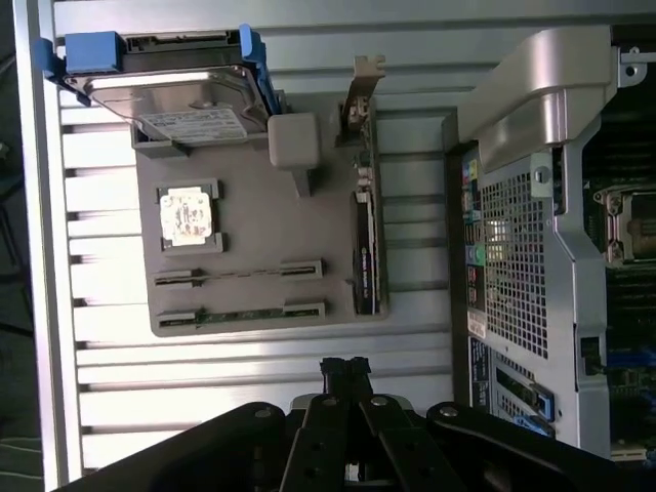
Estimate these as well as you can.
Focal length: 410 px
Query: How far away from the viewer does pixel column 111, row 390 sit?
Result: About 0.374 m
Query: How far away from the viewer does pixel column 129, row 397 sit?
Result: About 0.373 m
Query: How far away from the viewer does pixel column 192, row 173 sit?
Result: About 0.359 m
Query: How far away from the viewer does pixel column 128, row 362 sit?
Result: About 0.373 m
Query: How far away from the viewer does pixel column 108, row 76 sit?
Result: About 0.215 m
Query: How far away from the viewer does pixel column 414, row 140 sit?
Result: About 0.370 m
